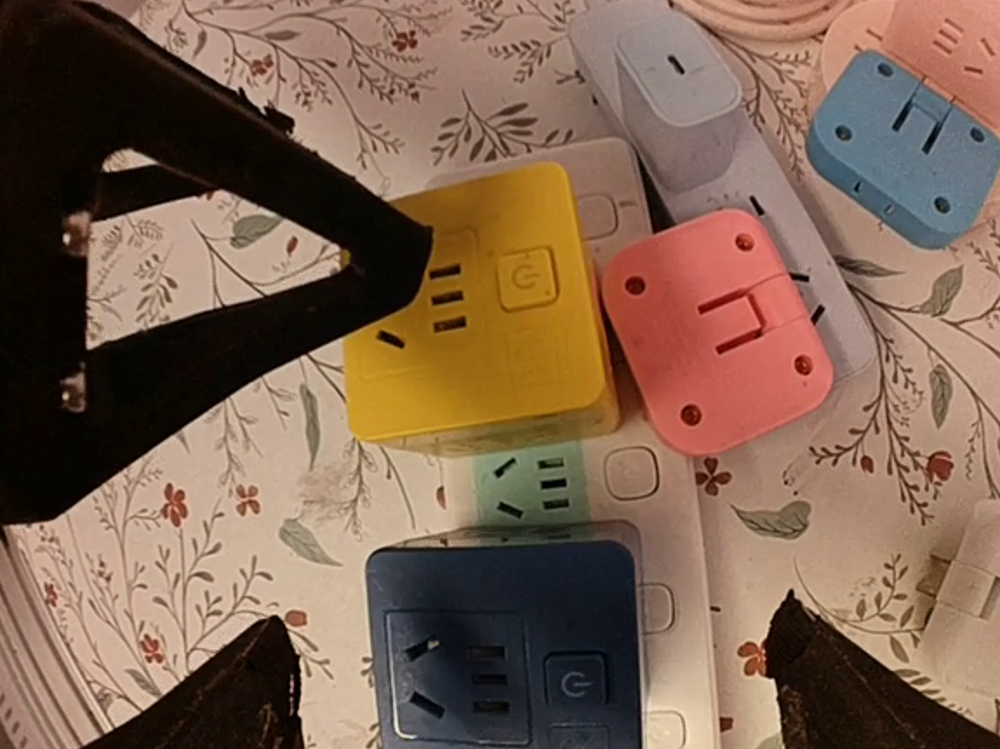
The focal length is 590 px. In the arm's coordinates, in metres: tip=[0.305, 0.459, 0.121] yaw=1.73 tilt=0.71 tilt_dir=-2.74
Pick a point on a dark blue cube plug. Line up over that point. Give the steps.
Dark blue cube plug: at (505, 650)
Spot straight below the gripper: (551, 630)
Offset right in the picture ~ -0.010 m
Offset up in the picture ~ -0.004 m
Picture right, in the arm's axes = (cos(yaw), sin(yaw)) = (cos(1.73), sin(1.73)) = (-0.159, 0.987)
Picture up, in the arm's axes = (-sin(yaw), cos(yaw)) = (-0.987, -0.159)
Move = offset right * picture right + offset up * picture up = -0.010 * (-0.159, 0.987) + (-0.004) * (-0.987, -0.159) = (0.006, -0.009) m
New position = tip + move = (0.305, 0.459) + (0.006, -0.009) = (0.311, 0.450) m
Length of the move = sqrt(0.006**2 + (-0.009)**2) = 0.011 m
Lined up before the move (within 0.02 m)? 0.011 < 0.02, so yes
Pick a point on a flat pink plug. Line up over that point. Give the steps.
Flat pink plug: at (713, 355)
Spot straight below the gripper: (551, 630)
Offset right in the picture ~ 0.041 m
Offset up in the picture ~ 0.064 m
Picture right, in the arm's axes = (cos(yaw), sin(yaw)) = (cos(1.73), sin(1.73)) = (-0.159, 0.987)
Picture up, in the arm's axes = (-sin(yaw), cos(yaw)) = (-0.987, -0.159)
Move = offset right * picture right + offset up * picture up = 0.041 * (-0.159, 0.987) + 0.064 * (-0.987, -0.159) = (-0.070, 0.030) m
New position = tip + move = (0.305, 0.459) + (-0.070, 0.030) = (0.235, 0.489) m
Length of the move = sqrt((-0.070)**2 + 0.030**2) = 0.076 m
Lined up before the move (within 0.02 m)? 0.076 >= 0.02, so no
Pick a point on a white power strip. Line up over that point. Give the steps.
White power strip: at (670, 511)
Spot straight below the gripper: (551, 630)
Offset right in the picture ~ 0.026 m
Offset up in the picture ~ 0.022 m
Picture right, in the arm's axes = (cos(yaw), sin(yaw)) = (cos(1.73), sin(1.73)) = (-0.159, 0.987)
Picture up, in the arm's axes = (-sin(yaw), cos(yaw)) = (-0.987, -0.159)
Move = offset right * picture right + offset up * picture up = 0.026 * (-0.159, 0.987) + 0.022 * (-0.987, -0.159) = (-0.026, 0.022) m
New position = tip + move = (0.305, 0.459) + (-0.026, 0.022) = (0.279, 0.481) m
Length of the move = sqrt((-0.026)**2 + 0.022**2) = 0.034 m
Lined up before the move (within 0.02 m)? 0.034 >= 0.02, so no
